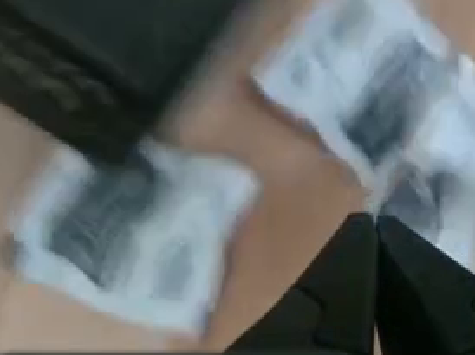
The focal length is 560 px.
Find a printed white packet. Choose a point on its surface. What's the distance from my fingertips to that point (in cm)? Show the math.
Where the fingertips would meet: at (374, 235), depth ≈ 10.9 cm
Printed white packet: at (123, 227), depth ≈ 14.9 cm
Forward = object depth - fingertip depth = 14.9 - 10.9 = 4.0 cm
Right of the fingertips ≈ -6.3 cm
Down from the fingertips ≈ 0.5 cm
Distance = √(forward² + right² + down²) = √(4.0² + (-6.3)² + 0.5²) = 7.5 cm
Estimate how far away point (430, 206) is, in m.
0.164
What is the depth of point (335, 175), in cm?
16.1
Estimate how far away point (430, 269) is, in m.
0.080
